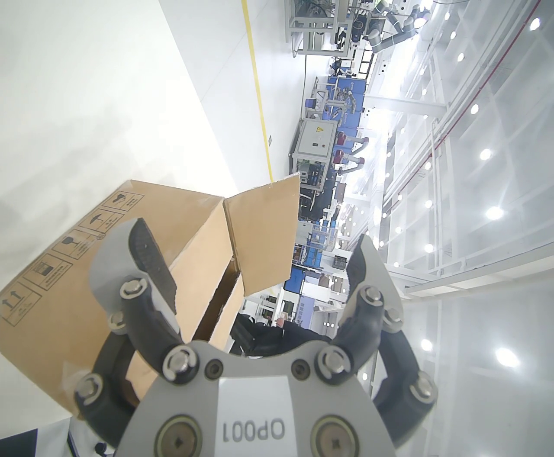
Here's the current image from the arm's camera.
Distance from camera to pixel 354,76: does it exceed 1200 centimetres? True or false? False.
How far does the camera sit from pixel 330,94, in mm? 5214 millimetres.
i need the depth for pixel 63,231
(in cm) 23.8 centimetres.
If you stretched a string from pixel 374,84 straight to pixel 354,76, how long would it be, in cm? 77.9 centimetres.
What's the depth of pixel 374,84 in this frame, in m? 5.493 metres.
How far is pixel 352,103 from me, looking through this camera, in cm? 509.9 centimetres.
